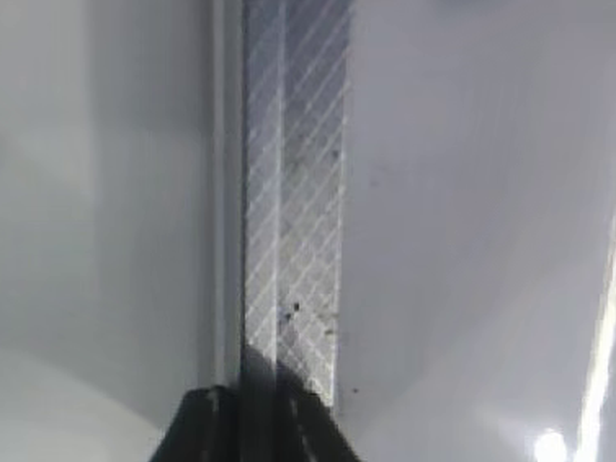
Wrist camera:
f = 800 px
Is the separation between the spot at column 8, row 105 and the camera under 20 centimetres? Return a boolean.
True
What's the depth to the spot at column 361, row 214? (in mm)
Approx. 112 millimetres
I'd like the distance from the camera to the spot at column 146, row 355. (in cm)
Approx. 12.1 centimetres
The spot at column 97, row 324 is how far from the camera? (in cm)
Approx. 11.7 centimetres
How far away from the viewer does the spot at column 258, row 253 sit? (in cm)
Approx. 10.3 centimetres
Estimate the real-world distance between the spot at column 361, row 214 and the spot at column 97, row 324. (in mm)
Approx. 42 millimetres
